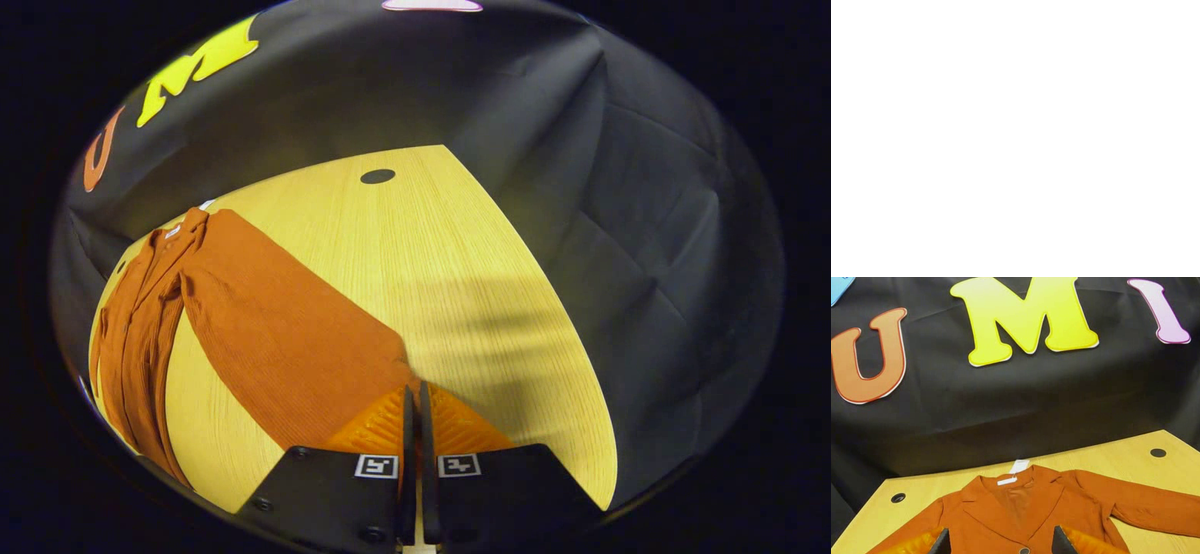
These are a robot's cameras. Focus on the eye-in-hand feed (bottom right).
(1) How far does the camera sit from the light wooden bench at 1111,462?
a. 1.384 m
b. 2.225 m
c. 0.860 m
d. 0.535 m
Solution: d.
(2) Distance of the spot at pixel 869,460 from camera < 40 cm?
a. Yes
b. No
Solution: b.
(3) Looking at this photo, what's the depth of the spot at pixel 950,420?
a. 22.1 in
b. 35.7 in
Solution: a.
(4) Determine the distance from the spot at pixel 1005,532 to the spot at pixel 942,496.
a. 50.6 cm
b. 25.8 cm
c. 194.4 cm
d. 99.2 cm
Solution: b.
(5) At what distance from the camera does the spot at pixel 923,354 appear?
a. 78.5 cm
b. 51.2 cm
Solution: b.
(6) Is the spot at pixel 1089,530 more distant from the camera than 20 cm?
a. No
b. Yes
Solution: b.
